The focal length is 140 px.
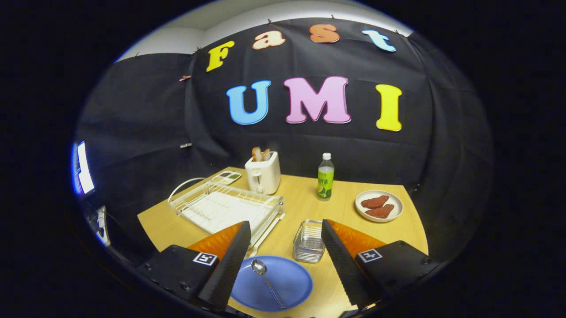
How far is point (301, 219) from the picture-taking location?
46.2 centimetres

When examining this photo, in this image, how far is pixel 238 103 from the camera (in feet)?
2.60

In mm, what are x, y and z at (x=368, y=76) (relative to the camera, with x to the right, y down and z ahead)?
(435, -544, 533)

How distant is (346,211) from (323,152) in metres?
0.40

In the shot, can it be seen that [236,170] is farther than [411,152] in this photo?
Yes

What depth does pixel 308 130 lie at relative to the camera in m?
0.74

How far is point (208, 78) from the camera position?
782 mm

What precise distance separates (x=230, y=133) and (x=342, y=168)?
29.19 inches

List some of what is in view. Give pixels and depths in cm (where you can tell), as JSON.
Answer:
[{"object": "small clear wire basket", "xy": [308, 242]}, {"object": "white toaster", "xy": [263, 174], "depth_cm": 57.3}, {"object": "white wire dish rack", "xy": [225, 207]}, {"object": "round blue plate", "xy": [274, 282]}, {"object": "wooden counter", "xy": [300, 198], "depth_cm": 59.1}, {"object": "pale dish", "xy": [378, 205], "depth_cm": 44.9}]

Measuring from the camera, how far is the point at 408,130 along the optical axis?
0.57 m

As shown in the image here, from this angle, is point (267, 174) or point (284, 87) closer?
point (267, 174)

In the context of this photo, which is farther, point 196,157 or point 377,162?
point 196,157

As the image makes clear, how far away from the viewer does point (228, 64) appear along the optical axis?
0.71 meters

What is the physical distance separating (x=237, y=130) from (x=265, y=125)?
0.21m

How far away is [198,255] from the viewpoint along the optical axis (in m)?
0.06

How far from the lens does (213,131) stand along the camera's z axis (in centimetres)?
93.2

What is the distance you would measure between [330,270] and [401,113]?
862 mm

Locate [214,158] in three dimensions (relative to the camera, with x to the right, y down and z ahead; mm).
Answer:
(-556, -60, 1020)
